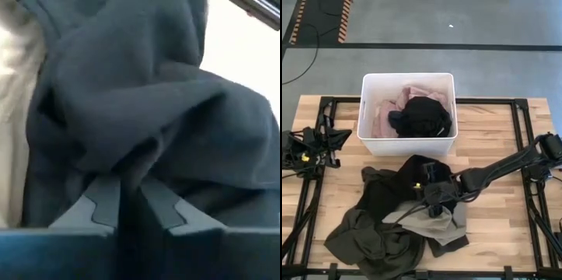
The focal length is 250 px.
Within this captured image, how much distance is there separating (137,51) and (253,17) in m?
0.476

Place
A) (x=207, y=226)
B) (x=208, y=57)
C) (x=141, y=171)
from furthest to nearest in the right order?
(x=208, y=57) → (x=141, y=171) → (x=207, y=226)

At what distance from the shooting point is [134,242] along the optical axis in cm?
8.4

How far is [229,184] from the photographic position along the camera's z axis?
113mm

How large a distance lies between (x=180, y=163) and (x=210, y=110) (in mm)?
26

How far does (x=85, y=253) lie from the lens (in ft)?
0.111

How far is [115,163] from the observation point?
9.5cm

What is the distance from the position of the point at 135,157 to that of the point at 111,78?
0.040 meters

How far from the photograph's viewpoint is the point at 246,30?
472mm

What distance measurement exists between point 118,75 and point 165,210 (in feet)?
0.228

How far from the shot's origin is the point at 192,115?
0.111 metres

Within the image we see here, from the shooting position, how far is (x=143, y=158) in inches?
3.82

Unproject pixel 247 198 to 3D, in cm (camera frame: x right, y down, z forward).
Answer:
(4.7, 2.6, 12.0)

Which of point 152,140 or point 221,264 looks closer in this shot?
point 221,264

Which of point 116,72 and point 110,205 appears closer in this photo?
point 110,205

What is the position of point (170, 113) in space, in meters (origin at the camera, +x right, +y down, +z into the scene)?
(0.011, -0.010, 0.098)

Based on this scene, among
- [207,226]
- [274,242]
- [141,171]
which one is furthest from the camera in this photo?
[141,171]

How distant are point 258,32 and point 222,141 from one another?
0.463 metres

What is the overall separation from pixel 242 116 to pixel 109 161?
0.191 ft

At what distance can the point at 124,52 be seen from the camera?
0.388 ft

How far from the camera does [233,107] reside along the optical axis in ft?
0.359

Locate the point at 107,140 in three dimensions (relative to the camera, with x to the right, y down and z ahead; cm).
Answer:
(-1.3, 0.0, 9.6)

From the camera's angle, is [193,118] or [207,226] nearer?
[207,226]
